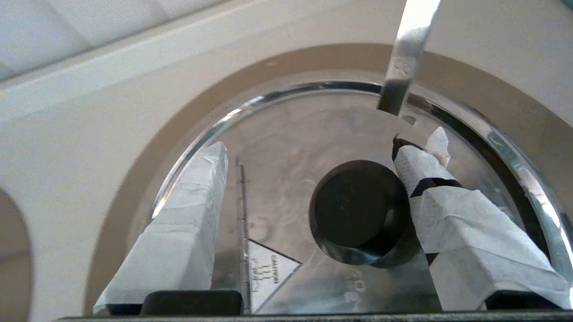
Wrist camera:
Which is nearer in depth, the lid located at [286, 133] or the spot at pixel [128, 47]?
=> lid located at [286, 133]
